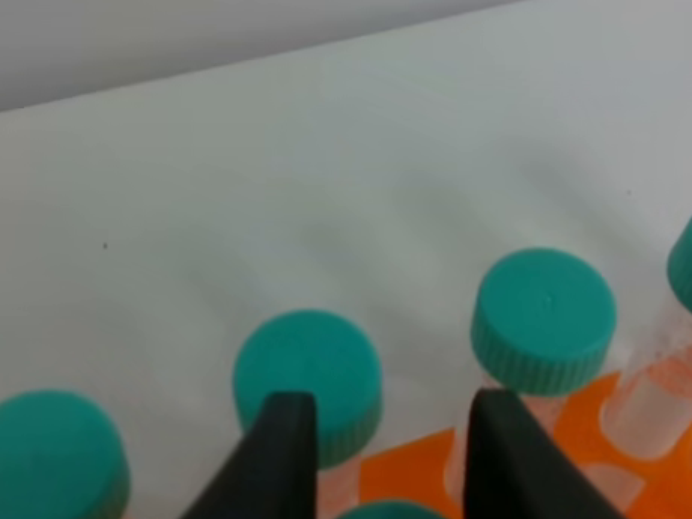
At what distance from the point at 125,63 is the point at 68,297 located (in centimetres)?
10.3

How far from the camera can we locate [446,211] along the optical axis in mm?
291

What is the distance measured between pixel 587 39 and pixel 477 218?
4.09 inches

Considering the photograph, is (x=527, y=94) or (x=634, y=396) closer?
(x=634, y=396)

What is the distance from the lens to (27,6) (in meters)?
0.30

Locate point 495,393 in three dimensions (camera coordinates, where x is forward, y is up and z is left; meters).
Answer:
(0.120, -0.018, -0.020)

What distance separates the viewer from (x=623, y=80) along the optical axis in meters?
0.33

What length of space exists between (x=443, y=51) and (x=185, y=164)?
0.11m

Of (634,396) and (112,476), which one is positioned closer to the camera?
(112,476)

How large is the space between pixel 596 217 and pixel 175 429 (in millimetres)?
146

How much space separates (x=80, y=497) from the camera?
0.359ft

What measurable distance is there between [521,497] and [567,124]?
243 mm

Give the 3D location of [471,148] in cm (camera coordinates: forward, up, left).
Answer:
(30.9, 3.8, -4.3)

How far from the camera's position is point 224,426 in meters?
0.24

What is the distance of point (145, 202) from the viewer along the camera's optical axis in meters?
0.29

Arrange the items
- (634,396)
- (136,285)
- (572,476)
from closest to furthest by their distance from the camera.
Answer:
(572,476) < (634,396) < (136,285)

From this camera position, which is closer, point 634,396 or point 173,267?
point 634,396

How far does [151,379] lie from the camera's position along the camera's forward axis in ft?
0.82

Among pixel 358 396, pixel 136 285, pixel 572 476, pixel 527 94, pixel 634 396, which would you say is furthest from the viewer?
pixel 527 94

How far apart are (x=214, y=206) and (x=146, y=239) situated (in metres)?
0.02

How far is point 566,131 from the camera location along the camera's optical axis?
0.32 meters

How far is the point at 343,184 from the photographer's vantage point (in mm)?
297

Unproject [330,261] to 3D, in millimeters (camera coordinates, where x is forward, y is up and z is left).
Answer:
(277, 0, 5)
